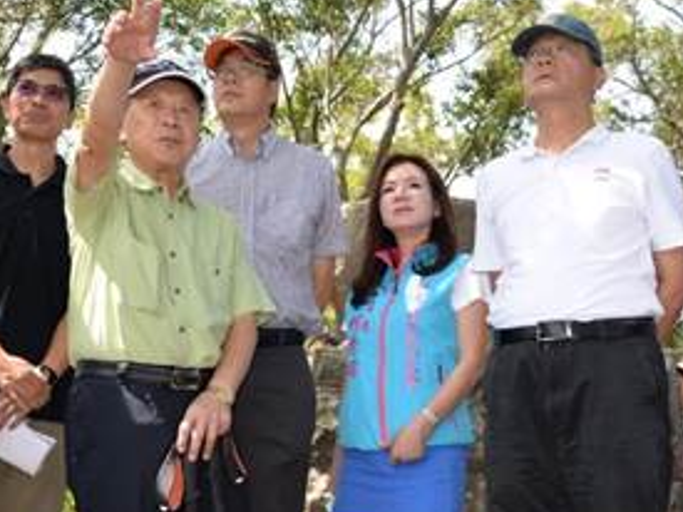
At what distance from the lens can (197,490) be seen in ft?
11.2

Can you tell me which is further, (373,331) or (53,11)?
(53,11)

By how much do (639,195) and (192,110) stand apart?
4.56 feet

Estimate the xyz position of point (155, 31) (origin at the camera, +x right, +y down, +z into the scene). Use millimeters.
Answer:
(-507, -610, 3270)

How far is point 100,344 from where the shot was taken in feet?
11.2

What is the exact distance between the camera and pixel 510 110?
51.1 feet

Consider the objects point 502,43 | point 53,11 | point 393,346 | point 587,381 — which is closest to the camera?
point 587,381

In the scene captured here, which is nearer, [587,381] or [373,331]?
[587,381]

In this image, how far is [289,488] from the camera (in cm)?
397

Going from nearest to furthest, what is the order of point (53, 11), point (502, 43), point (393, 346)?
point (393, 346) → point (53, 11) → point (502, 43)

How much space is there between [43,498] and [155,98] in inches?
59.2

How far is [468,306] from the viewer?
393 cm

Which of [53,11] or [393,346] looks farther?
[53,11]

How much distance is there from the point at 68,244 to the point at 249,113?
800 mm

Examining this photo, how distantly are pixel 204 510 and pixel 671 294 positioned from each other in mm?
1569

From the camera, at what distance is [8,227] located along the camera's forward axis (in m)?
4.17

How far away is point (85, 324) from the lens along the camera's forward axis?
345cm

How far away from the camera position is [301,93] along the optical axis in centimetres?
1502

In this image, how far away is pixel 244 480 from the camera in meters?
3.62

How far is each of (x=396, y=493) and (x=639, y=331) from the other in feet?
3.24

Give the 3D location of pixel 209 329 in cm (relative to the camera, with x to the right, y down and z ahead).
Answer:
(-40, 22, 356)

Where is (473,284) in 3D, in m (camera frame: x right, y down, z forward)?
(0.44, 0.10, 3.95)

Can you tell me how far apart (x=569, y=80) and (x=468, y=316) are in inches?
32.5
